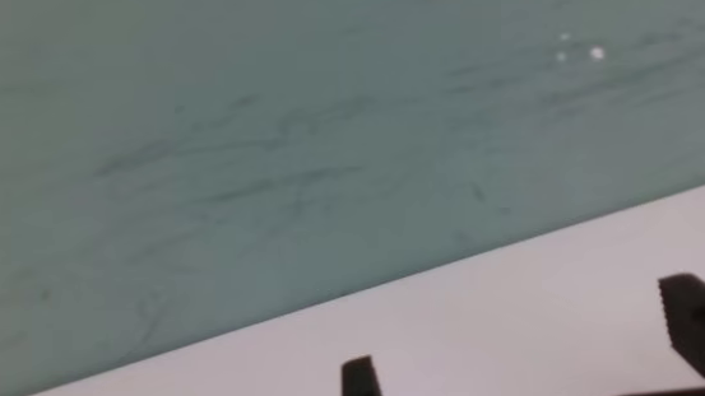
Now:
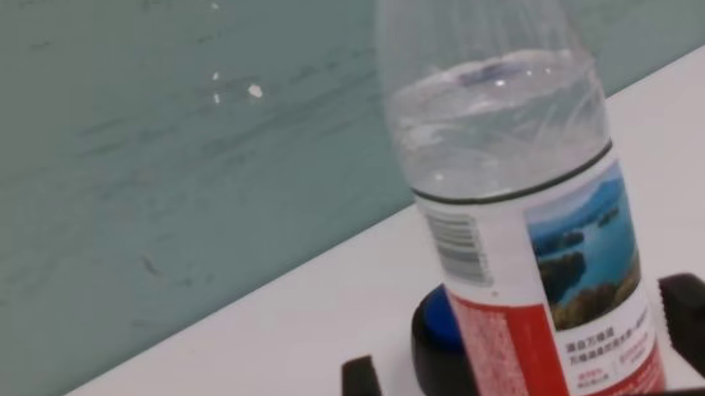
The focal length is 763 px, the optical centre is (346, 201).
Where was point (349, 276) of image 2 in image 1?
[655, 233]
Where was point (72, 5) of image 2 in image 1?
out of view
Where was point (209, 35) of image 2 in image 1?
[567, 0]
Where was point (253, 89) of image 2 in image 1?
[595, 52]
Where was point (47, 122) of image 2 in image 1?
[423, 62]
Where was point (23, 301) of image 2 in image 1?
[380, 200]
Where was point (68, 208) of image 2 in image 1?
[425, 133]
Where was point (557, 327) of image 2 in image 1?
out of view
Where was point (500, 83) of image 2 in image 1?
out of view
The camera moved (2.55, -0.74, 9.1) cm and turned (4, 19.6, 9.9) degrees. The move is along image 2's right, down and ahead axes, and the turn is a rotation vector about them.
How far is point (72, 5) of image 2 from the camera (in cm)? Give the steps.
In image 1: out of view, so can't triangulate
Estimated depth ~ 42.9 cm
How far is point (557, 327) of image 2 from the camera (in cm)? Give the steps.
In image 1: out of view, so can't triangulate
Estimated depth ~ 22.9 cm
